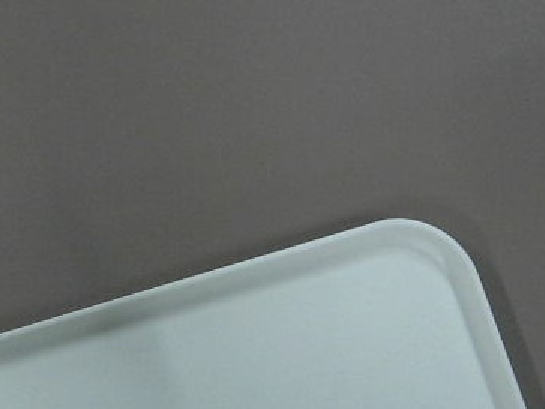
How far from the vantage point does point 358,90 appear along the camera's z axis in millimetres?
325

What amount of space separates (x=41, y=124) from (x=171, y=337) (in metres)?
0.116

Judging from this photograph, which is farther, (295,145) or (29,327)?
(295,145)

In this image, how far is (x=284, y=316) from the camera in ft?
0.993

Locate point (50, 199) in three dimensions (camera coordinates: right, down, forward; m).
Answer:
(-0.100, -0.002, 0.320)

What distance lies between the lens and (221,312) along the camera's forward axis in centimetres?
30.4

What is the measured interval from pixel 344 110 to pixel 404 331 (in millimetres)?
104

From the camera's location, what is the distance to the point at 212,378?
0.298 m

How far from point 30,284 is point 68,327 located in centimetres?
2.7

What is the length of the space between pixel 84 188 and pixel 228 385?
11.0cm

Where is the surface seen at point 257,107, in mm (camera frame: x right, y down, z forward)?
(-7, -45, 325)

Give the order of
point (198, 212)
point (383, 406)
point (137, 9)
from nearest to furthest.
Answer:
point (383, 406) < point (198, 212) < point (137, 9)

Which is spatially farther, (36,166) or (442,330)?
(36,166)

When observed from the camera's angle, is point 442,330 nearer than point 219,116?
Yes

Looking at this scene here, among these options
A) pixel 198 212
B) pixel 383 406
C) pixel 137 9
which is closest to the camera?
pixel 383 406

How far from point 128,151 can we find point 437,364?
0.167 meters

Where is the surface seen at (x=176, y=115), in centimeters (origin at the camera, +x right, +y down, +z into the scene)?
(-4.4, -4.1, 32.6)

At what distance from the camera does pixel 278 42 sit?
1.086 ft

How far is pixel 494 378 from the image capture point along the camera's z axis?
29.0 centimetres

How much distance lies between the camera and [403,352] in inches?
11.68

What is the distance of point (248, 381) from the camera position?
29.7cm

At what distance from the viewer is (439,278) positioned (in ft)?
0.993

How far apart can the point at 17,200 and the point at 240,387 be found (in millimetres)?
131
